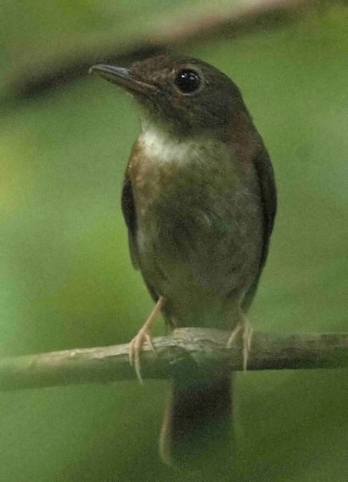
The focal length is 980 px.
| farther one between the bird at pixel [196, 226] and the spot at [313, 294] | The bird at pixel [196, 226]. |
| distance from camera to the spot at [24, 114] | 0.173 meters. |
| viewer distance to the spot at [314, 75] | 0.169 meters. |
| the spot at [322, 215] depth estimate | 0.154 meters. |
